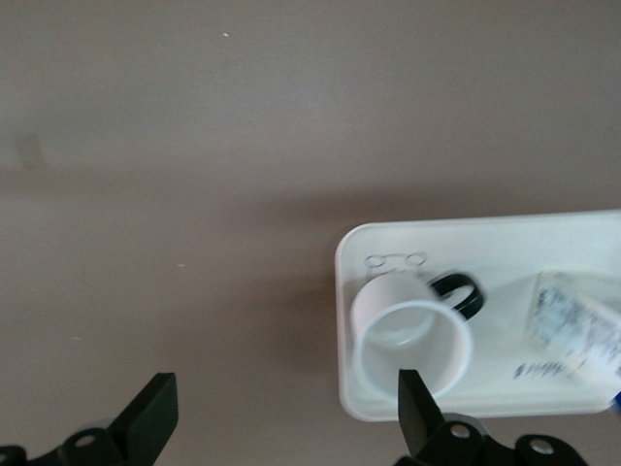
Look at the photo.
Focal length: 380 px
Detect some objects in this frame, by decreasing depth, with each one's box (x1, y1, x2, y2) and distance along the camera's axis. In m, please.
- white tray: [336, 211, 621, 421]; 0.407 m
- white mug: [350, 273, 484, 399]; 0.392 m

